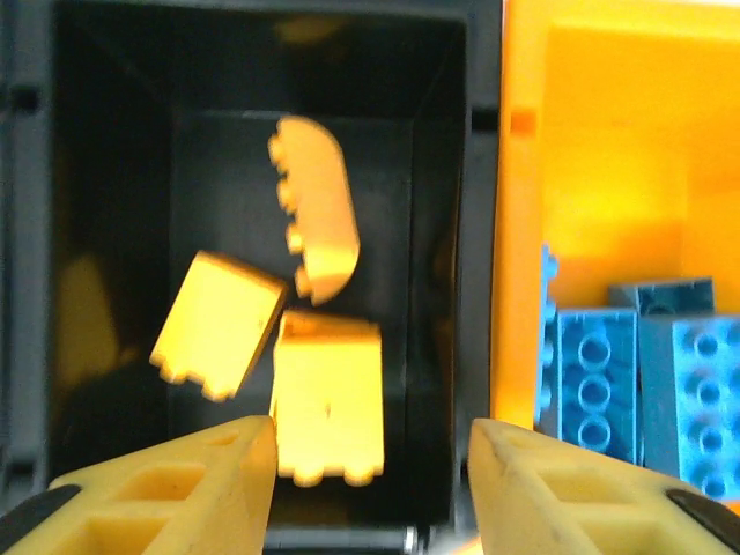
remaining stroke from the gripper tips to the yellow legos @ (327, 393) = 3.7 cm
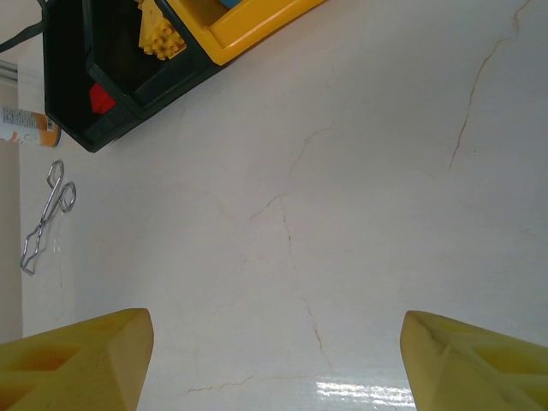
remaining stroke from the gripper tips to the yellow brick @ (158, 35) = 27.2 cm
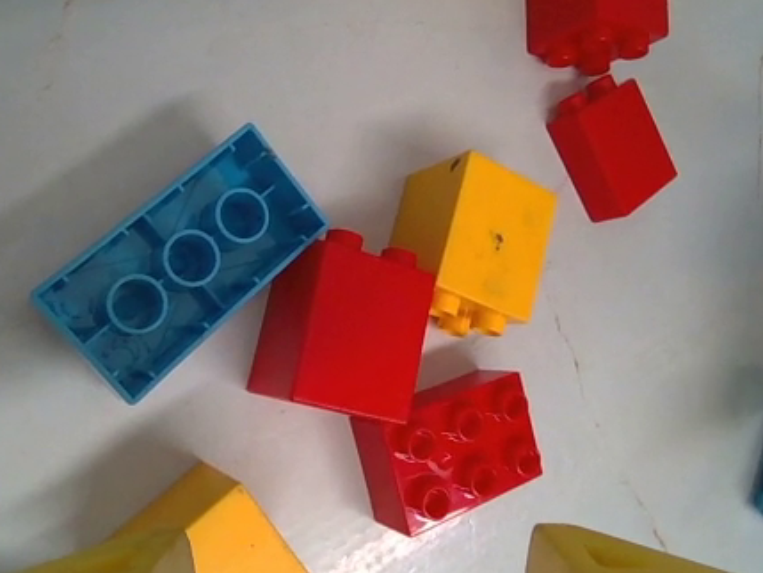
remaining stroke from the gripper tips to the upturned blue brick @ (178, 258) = 8.1 cm
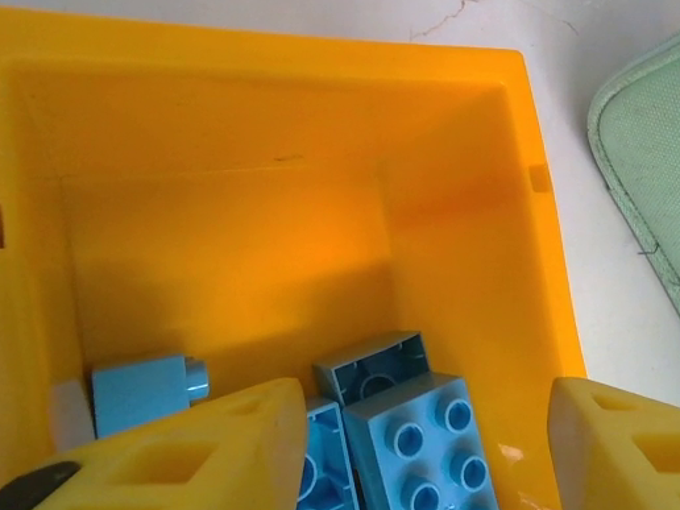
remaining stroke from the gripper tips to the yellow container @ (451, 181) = 7.5 cm
